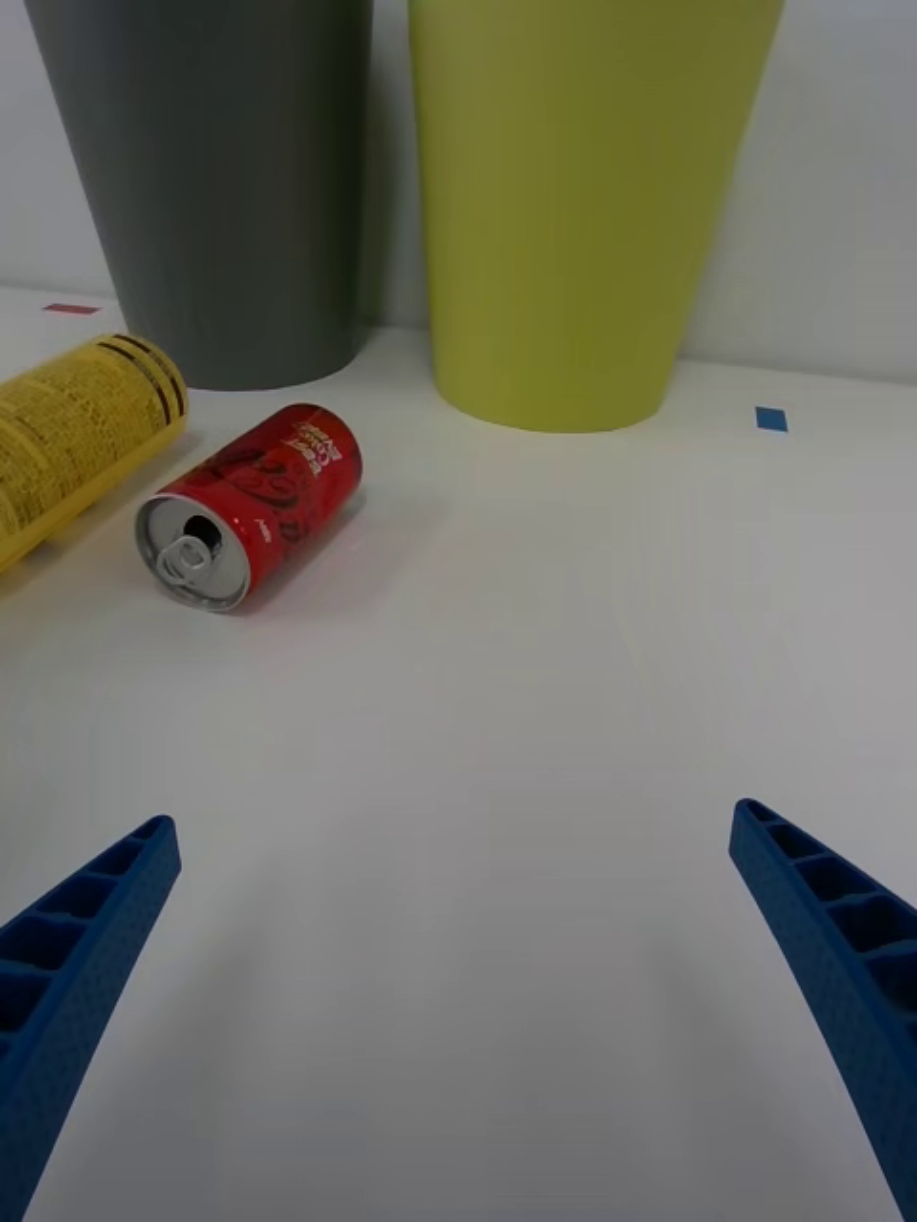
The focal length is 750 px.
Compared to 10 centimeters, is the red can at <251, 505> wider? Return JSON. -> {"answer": false}
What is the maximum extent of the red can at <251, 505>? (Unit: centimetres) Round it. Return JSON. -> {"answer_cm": 11}
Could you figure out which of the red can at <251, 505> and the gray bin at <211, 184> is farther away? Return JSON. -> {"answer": "gray bin"}
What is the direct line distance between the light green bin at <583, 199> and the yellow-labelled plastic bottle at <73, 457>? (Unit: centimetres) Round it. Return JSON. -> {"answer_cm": 27}
